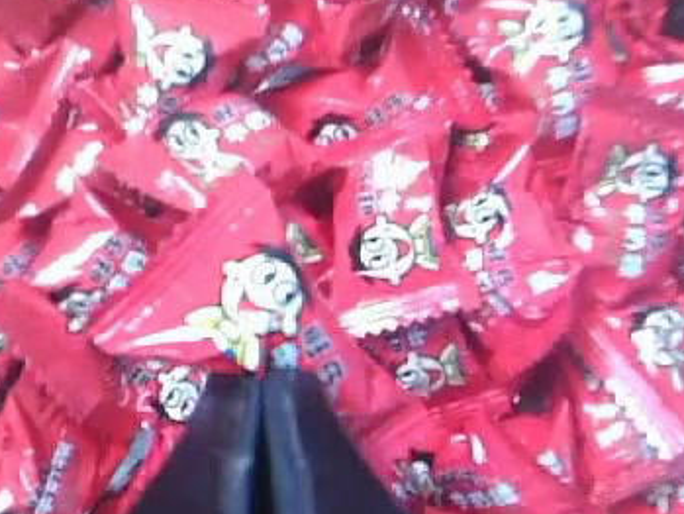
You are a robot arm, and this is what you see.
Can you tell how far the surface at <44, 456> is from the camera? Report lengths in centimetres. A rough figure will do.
18cm
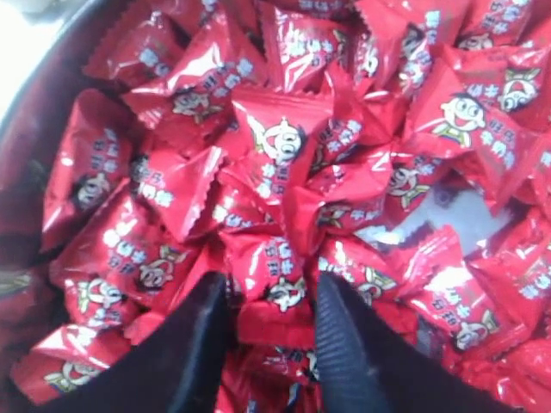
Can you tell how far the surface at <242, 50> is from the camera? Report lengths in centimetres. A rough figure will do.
12cm
